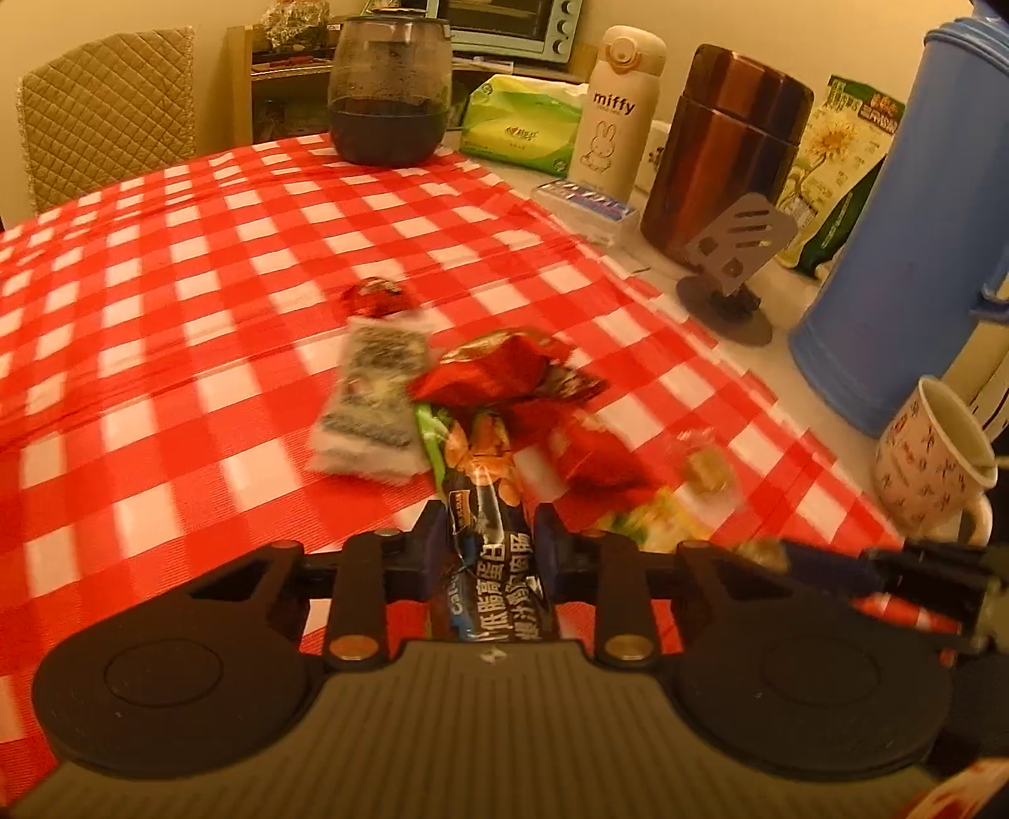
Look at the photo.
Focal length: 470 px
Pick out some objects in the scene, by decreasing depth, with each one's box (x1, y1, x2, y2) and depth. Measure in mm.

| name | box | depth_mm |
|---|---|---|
| green tissue pack | [460, 74, 587, 176] | 466 |
| glass pitcher | [328, 9, 452, 167] | 374 |
| white rabbit thermos bottle | [568, 25, 666, 202] | 356 |
| brown metal food jar | [641, 45, 813, 265] | 289 |
| red candy wrapper | [342, 277, 416, 319] | 249 |
| red candy wrapper | [410, 328, 573, 408] | 188 |
| clear tea bag packet | [308, 317, 429, 483] | 182 |
| red candy wrapper | [547, 410, 648, 490] | 181 |
| yellow snack packet | [596, 486, 713, 553] | 180 |

